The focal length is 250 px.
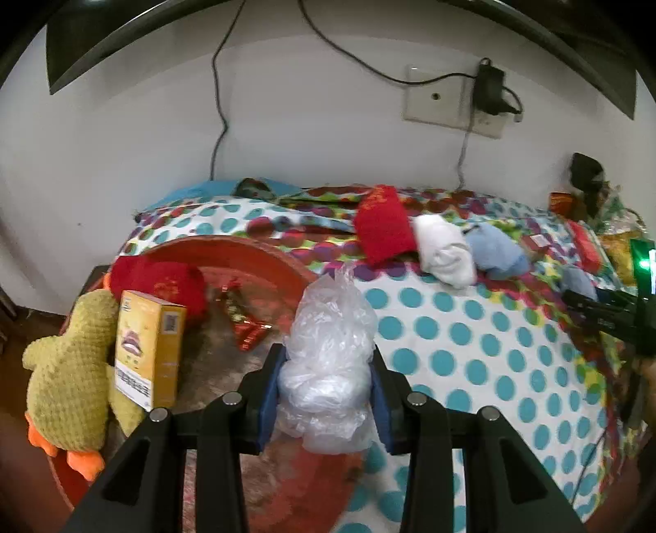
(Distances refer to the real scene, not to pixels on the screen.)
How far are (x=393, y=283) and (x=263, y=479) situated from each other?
21.0 cm

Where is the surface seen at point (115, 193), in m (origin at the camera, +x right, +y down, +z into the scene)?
(-0.420, -0.180, 0.353)

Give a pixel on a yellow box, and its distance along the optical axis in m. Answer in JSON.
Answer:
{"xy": [148, 349], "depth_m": 0.143}

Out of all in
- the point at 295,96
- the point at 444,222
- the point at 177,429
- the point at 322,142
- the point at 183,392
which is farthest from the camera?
the point at 322,142

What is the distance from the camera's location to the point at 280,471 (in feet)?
0.448

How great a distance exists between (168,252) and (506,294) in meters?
0.384

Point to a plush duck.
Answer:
(70,373)

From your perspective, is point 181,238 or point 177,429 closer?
point 177,429

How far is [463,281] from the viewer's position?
21.5 centimetres

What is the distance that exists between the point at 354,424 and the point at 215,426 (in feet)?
0.169

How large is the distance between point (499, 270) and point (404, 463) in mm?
205

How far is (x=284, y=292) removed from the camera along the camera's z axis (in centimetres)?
23.6

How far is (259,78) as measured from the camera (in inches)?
9.58

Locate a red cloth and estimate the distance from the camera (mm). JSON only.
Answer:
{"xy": [164, 283], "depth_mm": 186}

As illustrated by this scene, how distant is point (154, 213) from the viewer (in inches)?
12.40

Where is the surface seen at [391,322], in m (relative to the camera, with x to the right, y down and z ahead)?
(0.060, 0.035, 0.217)

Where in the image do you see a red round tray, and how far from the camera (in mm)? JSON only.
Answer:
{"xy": [254, 254], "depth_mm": 235}

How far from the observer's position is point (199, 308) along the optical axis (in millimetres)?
202

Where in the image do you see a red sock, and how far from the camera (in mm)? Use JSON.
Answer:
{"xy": [383, 230], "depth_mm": 247}

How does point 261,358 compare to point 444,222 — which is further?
point 444,222

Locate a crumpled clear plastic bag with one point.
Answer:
(330,349)

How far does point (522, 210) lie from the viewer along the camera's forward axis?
0.342m

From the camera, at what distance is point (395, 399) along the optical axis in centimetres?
7.7
